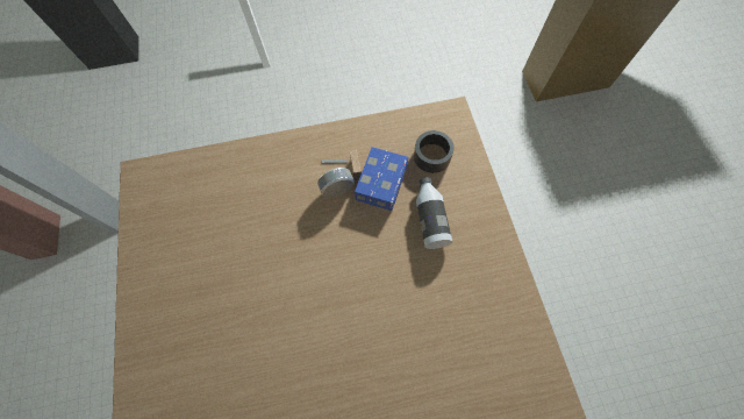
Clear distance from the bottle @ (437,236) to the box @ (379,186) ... 1.7 inches
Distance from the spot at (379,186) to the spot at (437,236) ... 7.3 inches
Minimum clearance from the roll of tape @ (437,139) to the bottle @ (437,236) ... 1.4 inches
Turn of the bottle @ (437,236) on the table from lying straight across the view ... 82 deg
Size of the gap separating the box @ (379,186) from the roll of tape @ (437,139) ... 0.9 inches
